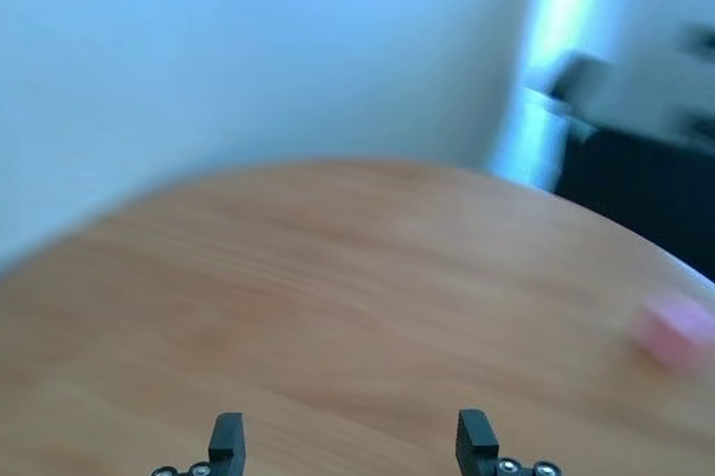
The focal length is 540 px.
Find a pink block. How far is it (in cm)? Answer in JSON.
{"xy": [679, 333], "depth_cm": 32.9}
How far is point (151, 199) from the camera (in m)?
0.505
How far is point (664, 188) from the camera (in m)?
1.123
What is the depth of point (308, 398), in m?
0.337
